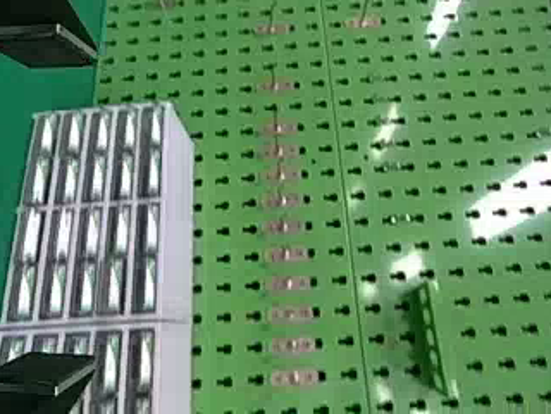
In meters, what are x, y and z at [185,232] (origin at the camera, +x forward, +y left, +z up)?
(0.623, 0.151, -0.042)

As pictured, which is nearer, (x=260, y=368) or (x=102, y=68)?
(x=260, y=368)

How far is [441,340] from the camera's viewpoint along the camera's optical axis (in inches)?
20.70

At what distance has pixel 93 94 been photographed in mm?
780

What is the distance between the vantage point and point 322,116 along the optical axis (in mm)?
734

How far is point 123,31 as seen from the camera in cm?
83.0

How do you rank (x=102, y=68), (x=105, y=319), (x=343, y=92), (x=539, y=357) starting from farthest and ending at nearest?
(x=102, y=68) > (x=343, y=92) > (x=539, y=357) > (x=105, y=319)

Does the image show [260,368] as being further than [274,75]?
No

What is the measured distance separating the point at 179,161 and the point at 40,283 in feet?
0.884

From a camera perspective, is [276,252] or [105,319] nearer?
[105,319]

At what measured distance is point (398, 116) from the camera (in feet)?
2.377

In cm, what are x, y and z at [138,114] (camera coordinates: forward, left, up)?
(57.5, 21.0, 14.2)

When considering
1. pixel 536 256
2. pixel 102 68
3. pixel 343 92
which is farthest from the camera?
pixel 102 68

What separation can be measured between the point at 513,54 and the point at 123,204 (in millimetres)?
806

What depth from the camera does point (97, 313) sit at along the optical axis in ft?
1.590

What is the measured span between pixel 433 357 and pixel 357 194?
29.7 centimetres

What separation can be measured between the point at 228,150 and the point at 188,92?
16.3 cm

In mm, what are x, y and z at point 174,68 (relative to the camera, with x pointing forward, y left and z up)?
(791, 213, 294)

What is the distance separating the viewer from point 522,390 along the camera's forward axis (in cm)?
55.8

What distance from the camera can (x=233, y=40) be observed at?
80.6 cm

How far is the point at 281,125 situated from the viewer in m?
0.733

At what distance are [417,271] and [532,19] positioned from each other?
61.5 centimetres

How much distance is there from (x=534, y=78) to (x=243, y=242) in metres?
0.664
